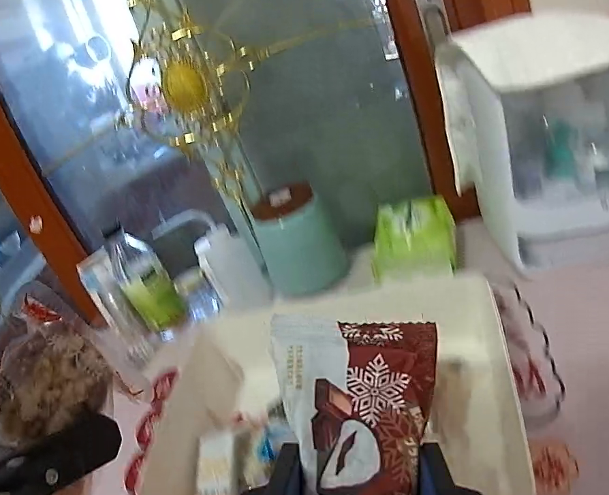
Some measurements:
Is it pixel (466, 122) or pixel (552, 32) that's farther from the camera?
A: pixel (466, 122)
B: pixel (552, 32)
A
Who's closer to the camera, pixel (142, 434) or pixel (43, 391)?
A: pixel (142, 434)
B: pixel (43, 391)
B
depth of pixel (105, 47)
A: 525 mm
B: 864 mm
A
